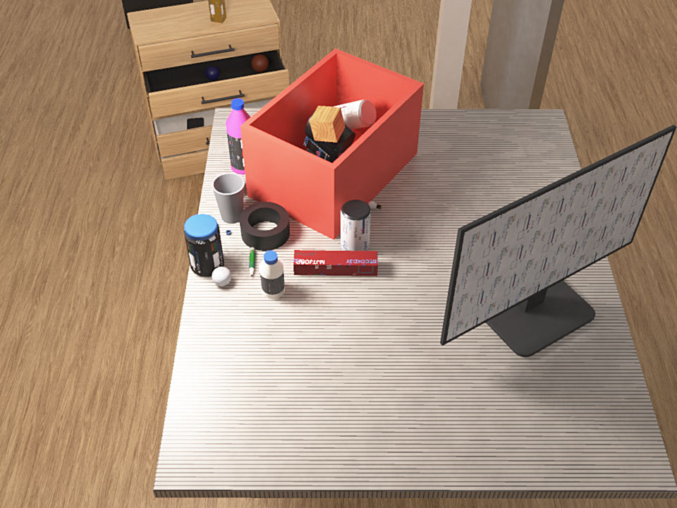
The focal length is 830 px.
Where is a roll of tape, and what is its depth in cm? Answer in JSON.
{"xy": [266, 236], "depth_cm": 188.2}
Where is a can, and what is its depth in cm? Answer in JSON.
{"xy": [355, 226], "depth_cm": 183.3}
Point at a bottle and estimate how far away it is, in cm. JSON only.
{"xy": [271, 276], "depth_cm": 176.3}
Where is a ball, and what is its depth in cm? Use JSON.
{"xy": [221, 276], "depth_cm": 181.3}
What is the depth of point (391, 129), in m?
1.949
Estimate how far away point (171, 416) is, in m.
1.616
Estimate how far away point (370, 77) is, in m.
2.064
